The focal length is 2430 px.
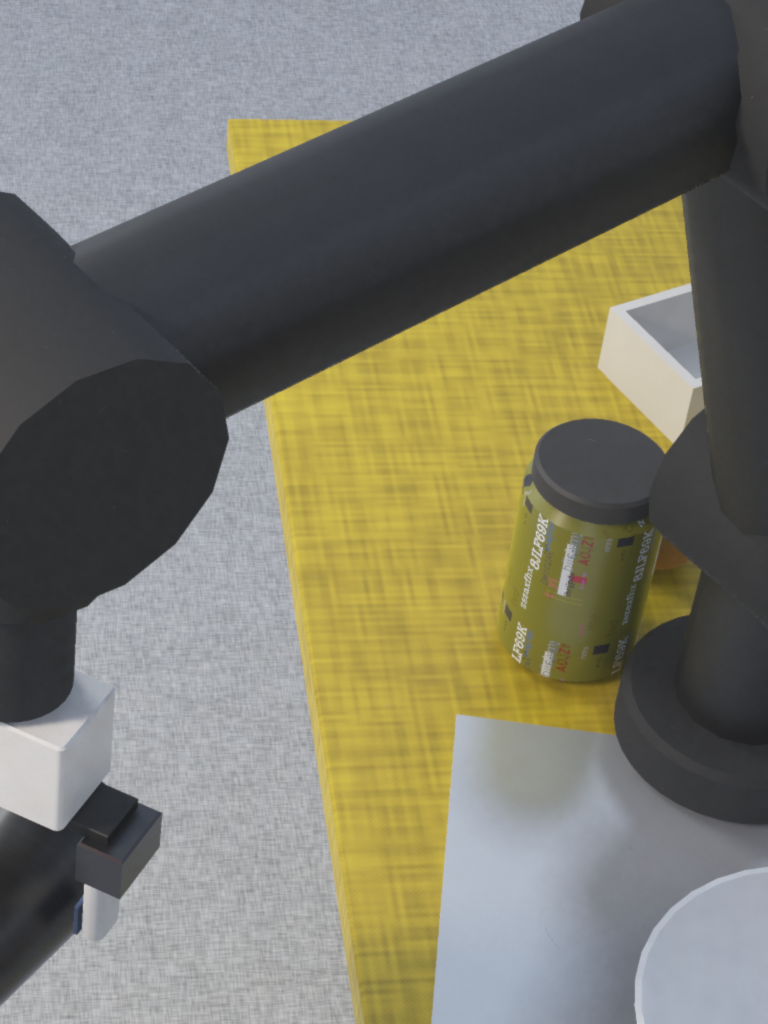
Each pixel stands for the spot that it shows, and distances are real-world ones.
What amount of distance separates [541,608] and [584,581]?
0.114ft

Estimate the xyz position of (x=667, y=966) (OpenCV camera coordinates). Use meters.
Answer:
(0.134, 0.215, 1.153)

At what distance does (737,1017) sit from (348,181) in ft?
1.711

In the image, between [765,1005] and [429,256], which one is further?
[765,1005]

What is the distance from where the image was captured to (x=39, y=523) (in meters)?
0.787

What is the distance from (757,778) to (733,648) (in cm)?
7.3

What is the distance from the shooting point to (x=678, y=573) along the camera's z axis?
4.674ft

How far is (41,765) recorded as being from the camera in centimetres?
89.8

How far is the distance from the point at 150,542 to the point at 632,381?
0.749 meters

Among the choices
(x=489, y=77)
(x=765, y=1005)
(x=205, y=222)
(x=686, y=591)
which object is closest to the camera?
(x=205, y=222)

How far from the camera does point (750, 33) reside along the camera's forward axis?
911mm

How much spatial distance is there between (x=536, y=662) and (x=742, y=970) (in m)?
0.228

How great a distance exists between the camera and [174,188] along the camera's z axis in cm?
312.1

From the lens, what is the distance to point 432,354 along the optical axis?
155.6cm

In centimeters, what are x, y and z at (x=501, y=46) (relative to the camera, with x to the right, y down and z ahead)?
(16.7, -66.4, 346.7)

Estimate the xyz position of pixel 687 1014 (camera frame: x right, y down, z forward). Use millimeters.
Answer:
(145, 240, 1161)

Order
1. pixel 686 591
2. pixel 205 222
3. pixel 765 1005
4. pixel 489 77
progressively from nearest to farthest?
pixel 205 222, pixel 489 77, pixel 765 1005, pixel 686 591

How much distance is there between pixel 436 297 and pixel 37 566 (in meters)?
0.178

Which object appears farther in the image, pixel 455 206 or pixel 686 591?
pixel 686 591

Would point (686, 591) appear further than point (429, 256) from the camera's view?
Yes

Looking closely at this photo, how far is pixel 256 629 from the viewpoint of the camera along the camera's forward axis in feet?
8.331

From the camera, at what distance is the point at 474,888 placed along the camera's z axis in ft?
4.030

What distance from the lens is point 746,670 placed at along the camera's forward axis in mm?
1241
